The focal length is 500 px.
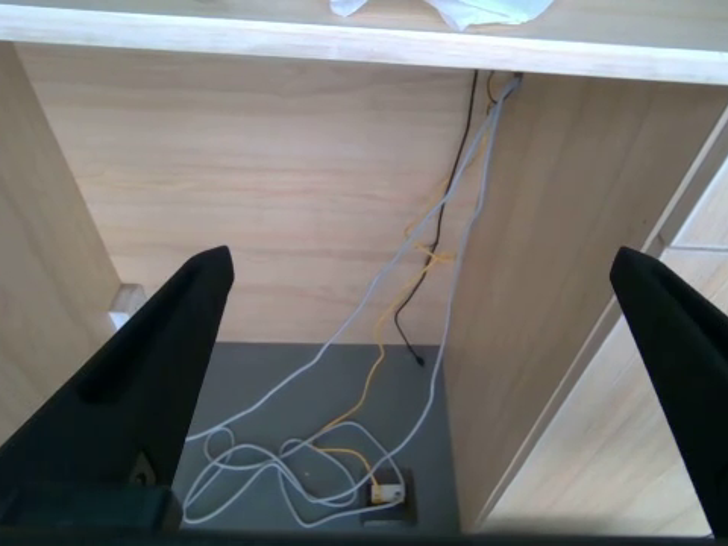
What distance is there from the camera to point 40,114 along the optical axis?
0.85 metres

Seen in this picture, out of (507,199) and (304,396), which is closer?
(507,199)

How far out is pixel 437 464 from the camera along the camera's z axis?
3.572 feet

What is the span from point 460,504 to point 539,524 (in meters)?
0.22

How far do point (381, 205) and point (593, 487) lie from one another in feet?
1.91

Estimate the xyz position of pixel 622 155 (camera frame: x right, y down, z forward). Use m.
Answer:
(0.231, -0.104, 0.450)

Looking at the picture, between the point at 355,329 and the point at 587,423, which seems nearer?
the point at 587,423

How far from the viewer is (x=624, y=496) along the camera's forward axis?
73.5 cm

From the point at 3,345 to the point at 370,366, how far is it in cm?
72.1

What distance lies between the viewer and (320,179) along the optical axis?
3.073 ft

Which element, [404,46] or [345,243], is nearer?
[404,46]

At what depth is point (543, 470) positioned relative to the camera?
684mm

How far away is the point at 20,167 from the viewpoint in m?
0.80

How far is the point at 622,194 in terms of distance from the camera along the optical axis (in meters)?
0.45

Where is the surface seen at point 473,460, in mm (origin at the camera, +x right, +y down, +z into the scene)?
(203, 345, 926)

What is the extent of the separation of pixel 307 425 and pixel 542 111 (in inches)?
31.98

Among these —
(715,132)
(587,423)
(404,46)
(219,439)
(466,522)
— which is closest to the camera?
(404,46)

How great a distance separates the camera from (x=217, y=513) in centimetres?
103.0

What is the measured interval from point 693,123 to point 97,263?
3.319 ft

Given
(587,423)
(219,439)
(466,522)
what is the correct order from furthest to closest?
(219,439) → (466,522) → (587,423)

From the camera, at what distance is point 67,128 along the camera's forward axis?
884mm

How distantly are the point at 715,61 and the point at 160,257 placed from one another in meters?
1.03

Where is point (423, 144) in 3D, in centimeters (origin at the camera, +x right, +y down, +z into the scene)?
(10.4, -21.5, 87.6)
